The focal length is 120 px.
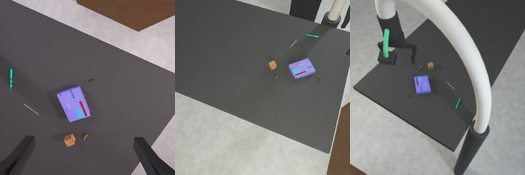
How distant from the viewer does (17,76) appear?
371mm

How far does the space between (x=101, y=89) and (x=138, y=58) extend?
0.452 ft

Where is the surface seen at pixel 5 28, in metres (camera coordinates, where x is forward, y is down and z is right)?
(0.333, -0.166, -0.228)

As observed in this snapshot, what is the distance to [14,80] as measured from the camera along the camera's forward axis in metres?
0.375

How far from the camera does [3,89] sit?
386mm

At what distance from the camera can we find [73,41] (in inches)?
13.16

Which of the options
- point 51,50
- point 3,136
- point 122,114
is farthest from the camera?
point 3,136

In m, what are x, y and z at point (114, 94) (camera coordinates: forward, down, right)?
(0.373, 0.023, 0.085)

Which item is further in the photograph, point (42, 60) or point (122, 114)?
point (122, 114)

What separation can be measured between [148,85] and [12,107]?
44.1cm

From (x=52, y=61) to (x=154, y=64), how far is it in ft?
0.963

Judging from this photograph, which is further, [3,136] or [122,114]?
[3,136]

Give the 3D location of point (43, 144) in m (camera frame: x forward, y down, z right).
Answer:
(0.440, 0.211, -0.162)

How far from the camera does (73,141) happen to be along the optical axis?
400mm

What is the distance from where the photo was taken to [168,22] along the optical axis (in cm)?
113.2

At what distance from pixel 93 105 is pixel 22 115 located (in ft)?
0.805

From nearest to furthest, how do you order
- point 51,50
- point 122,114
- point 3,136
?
1. point 51,50
2. point 122,114
3. point 3,136

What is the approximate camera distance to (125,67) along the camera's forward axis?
13.68 inches

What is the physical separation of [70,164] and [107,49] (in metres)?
0.440

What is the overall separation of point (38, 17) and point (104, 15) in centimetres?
99.9

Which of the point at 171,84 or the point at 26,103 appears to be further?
the point at 26,103

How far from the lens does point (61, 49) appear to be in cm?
34.2

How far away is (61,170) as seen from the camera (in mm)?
472
